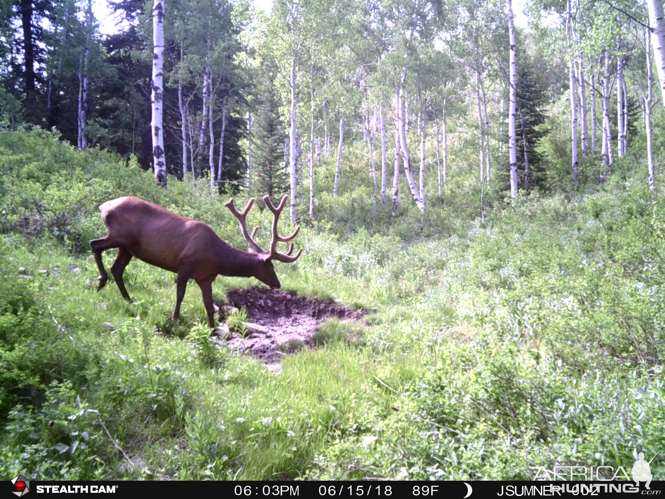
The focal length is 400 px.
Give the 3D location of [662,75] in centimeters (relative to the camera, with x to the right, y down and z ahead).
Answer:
(602, -317, 737)

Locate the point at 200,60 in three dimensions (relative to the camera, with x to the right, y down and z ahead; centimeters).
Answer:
(-777, -1116, 2392)

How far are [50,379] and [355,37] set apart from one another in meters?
25.0

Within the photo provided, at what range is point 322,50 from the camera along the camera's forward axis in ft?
68.5

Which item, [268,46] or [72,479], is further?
[268,46]

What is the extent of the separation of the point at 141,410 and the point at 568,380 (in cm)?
328

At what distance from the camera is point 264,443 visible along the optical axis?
10.1 ft

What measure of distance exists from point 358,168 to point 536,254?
31335 mm

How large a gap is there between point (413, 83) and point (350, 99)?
189 inches

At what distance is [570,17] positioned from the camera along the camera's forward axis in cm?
1966

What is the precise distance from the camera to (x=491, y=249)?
9.40 meters

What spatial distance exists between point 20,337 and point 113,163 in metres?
10.9

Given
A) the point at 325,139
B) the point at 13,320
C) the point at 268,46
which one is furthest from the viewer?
the point at 325,139

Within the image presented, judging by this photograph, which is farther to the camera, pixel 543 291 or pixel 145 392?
pixel 543 291

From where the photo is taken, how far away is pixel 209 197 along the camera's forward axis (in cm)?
1284

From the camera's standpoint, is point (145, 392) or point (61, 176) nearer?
point (145, 392)

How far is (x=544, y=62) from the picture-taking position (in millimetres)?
43406

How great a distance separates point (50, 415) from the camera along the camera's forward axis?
2820mm

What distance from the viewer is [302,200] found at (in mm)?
27156

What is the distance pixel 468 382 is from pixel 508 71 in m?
26.7

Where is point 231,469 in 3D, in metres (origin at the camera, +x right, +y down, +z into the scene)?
(-0.70, 1.52, 2.79)

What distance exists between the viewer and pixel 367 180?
3525 cm

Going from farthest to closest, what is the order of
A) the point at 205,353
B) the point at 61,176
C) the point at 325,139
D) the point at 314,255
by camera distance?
1. the point at 325,139
2. the point at 314,255
3. the point at 61,176
4. the point at 205,353
